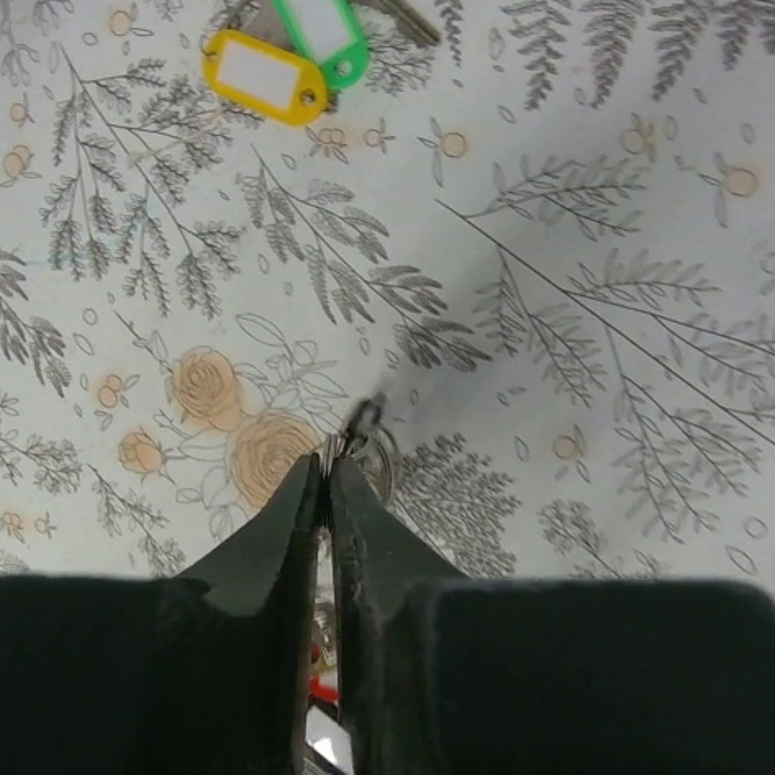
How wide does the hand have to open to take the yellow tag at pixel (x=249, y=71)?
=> 2.1 cm
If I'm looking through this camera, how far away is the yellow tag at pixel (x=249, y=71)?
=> 22.4 cm
